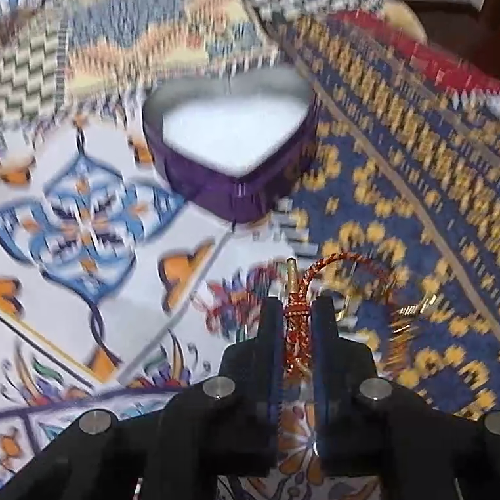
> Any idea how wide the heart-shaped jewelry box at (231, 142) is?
8.8 cm
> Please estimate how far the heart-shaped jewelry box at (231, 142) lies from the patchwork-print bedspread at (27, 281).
12.4 cm
